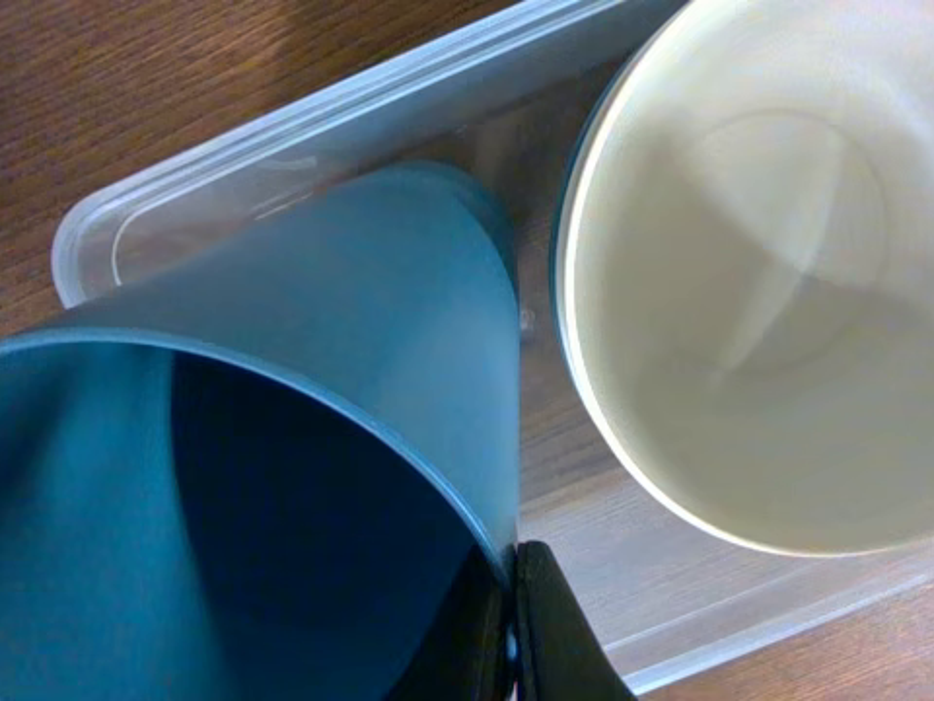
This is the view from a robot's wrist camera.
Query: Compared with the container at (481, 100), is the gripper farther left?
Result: nope
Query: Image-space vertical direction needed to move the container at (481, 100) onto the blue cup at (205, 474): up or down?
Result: down
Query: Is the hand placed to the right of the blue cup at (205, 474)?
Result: yep
